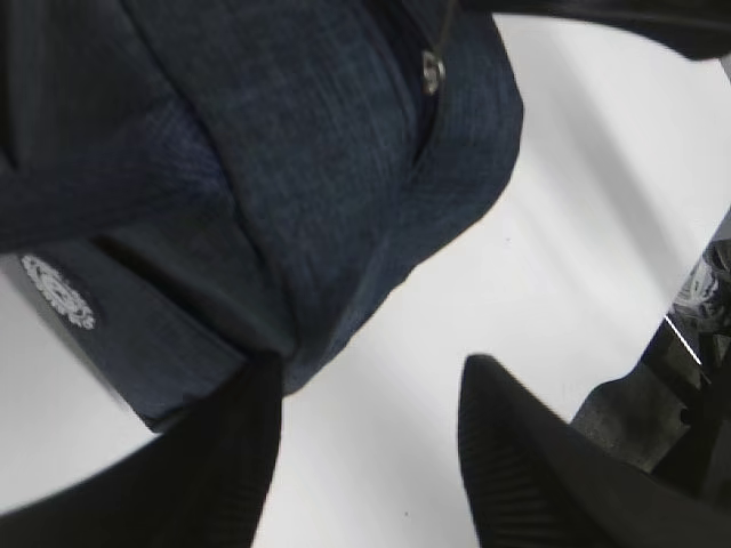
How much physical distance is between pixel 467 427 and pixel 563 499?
4.4cm

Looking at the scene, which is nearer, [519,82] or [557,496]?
[557,496]

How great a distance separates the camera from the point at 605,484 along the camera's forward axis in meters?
0.071

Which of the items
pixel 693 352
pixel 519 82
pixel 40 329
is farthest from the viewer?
pixel 693 352

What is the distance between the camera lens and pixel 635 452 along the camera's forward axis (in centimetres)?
134.9

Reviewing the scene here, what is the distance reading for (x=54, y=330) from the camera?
0.956 feet

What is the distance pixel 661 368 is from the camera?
1222 millimetres

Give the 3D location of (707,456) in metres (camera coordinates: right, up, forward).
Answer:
(0.295, -0.173, 0.489)

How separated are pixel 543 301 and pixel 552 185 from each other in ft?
0.318

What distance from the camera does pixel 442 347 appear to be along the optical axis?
0.395 m

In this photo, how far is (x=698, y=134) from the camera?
0.554 metres

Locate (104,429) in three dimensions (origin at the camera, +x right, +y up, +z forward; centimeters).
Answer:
(-13.5, -9.1, 29.5)

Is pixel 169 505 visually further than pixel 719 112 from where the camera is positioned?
No

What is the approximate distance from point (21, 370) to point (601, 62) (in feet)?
1.638

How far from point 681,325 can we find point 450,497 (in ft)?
2.741

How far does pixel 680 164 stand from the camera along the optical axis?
535 millimetres

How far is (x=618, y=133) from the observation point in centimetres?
50.4
